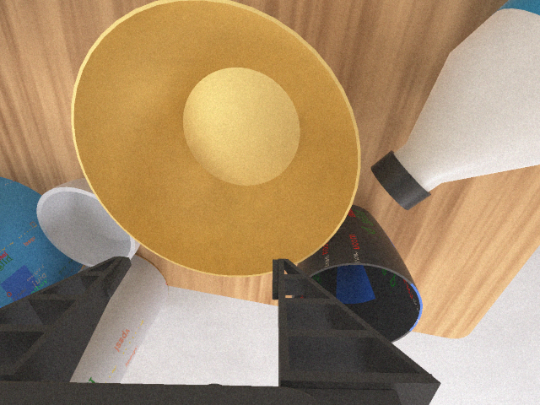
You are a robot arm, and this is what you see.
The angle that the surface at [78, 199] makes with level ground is 1 deg.
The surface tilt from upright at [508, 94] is 48 deg.
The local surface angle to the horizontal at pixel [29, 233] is 88 deg.
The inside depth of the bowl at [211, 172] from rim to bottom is 6.0 centimetres.
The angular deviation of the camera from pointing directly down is 31 deg.
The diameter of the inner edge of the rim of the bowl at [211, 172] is 12.7 centimetres.
